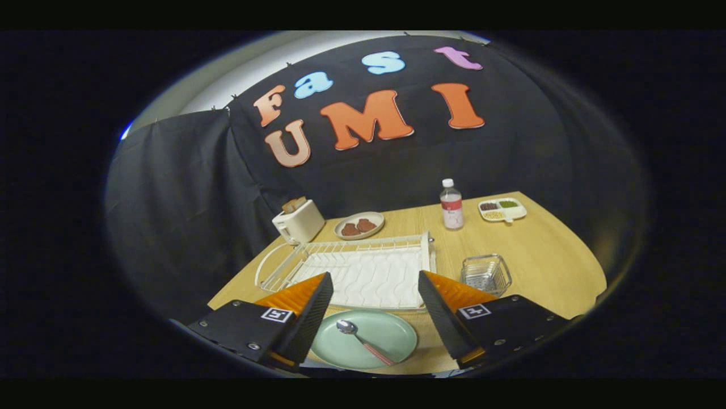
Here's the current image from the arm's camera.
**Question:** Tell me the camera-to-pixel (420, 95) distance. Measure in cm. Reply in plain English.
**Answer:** The camera is separated from pixel (420, 95) by 56.4 cm.

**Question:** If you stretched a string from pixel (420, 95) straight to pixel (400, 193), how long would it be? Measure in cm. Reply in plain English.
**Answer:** The distance of pixel (420, 95) from pixel (400, 193) is about 47.4 cm.

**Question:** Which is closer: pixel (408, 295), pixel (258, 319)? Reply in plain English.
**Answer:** Between pixel (408, 295) and pixel (258, 319), the one closer to the camera is pixel (258, 319).

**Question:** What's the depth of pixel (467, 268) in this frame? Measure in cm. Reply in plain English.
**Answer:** Pixel (467, 268) is at a depth of 29.8 cm.

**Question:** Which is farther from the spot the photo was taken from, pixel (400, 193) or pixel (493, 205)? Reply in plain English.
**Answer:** Between pixel (400, 193) and pixel (493, 205), the object deeper in the scene is pixel (400, 193).

